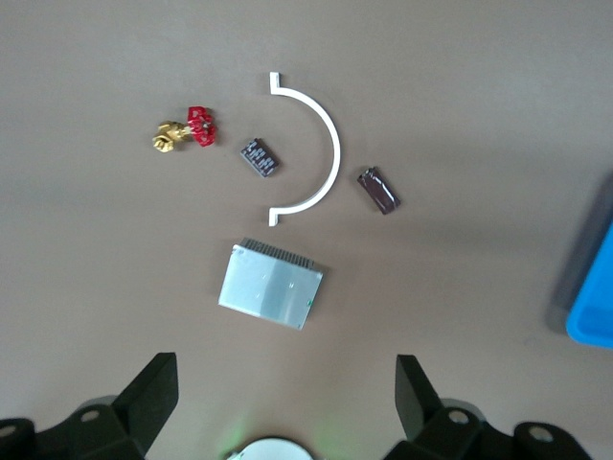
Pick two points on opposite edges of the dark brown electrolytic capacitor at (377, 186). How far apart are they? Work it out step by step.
True size ≈ 6.5 cm
Edge pixels: (365, 171), (395, 209)
Size in the image = √((395 − 365)² + (209 − 171)²) = 48 px
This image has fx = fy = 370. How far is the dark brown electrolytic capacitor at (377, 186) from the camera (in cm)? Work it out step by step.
Distance = focal length × true size ÷ size in the image = 370 × 6.5 ÷ 48 = 50.1 cm
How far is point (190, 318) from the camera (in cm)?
60.1
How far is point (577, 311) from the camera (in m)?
0.521
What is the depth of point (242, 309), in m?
0.545
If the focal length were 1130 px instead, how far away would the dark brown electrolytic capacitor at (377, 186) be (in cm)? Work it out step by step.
Distance = focal length × true size ÷ size in the image = 1130 × 6.5 ÷ 48 = 153.0 cm
